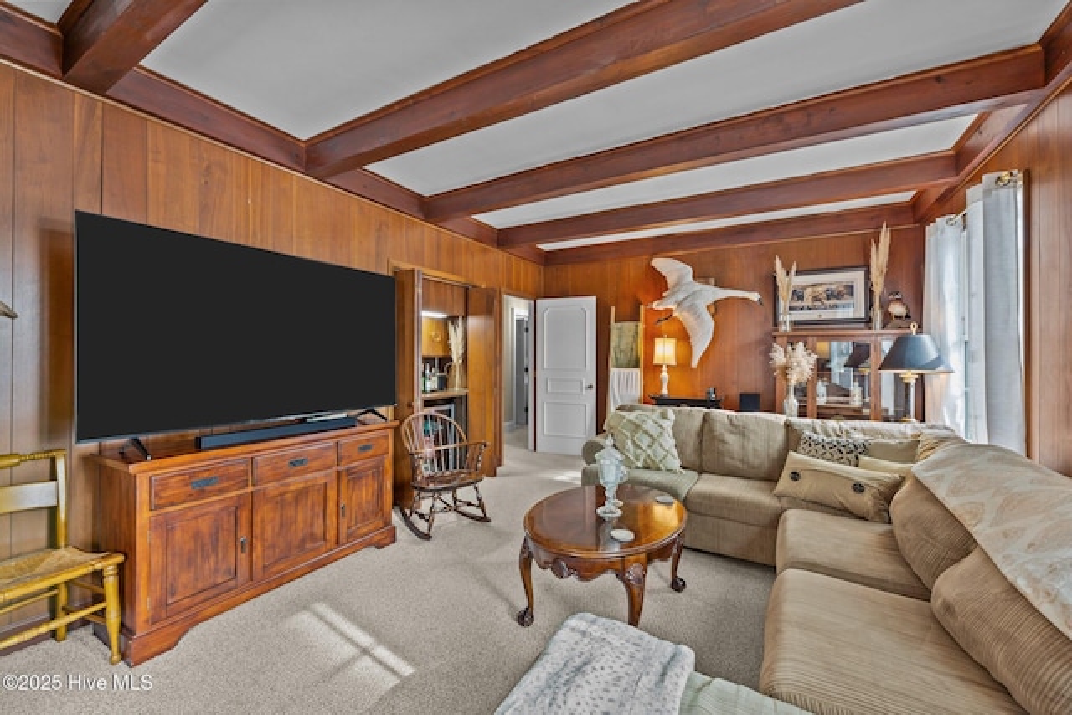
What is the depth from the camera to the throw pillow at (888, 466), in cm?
262.3
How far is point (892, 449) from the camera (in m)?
2.76
